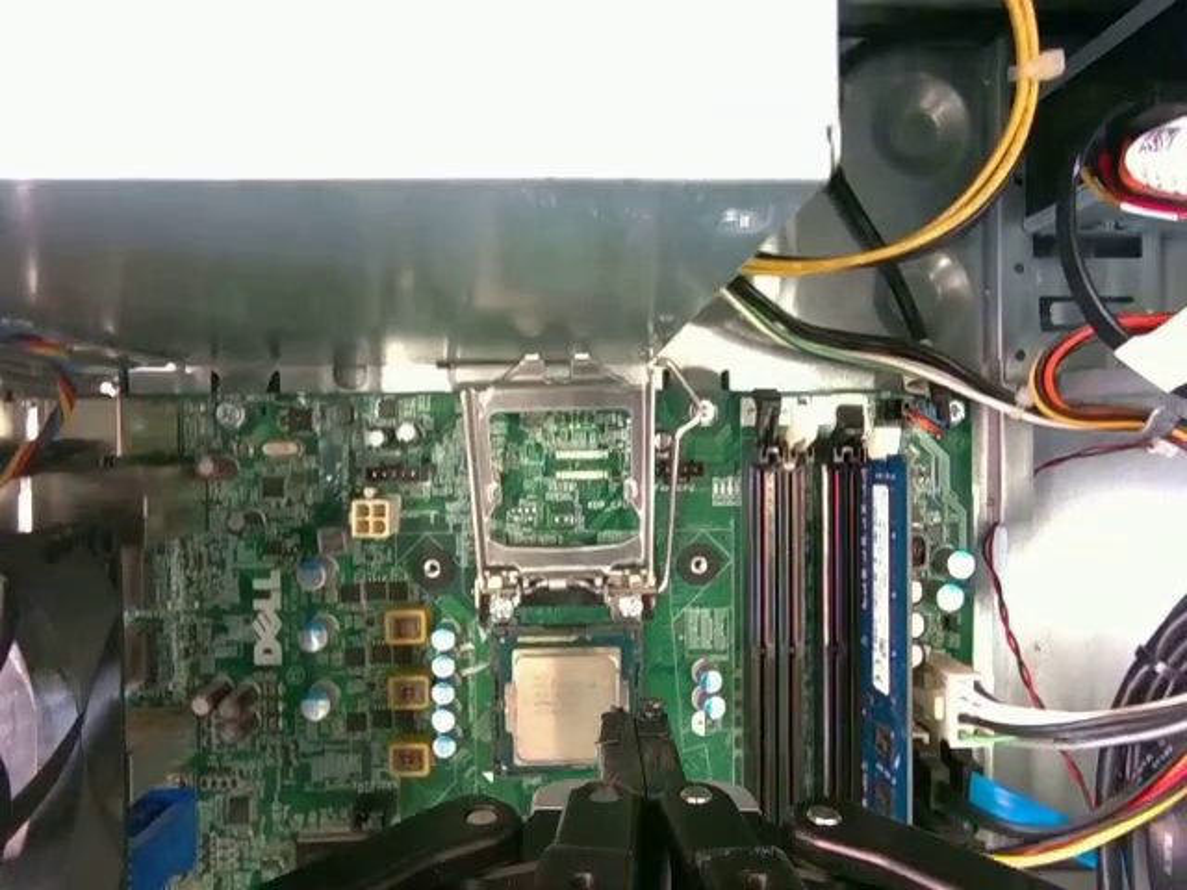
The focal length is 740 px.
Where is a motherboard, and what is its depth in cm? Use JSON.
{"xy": [373, 648], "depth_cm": 20.6}
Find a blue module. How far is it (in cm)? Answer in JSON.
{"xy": [883, 694], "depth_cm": 19.1}
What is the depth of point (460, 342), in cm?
16.7
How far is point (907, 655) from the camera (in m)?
0.178
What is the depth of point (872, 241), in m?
0.217
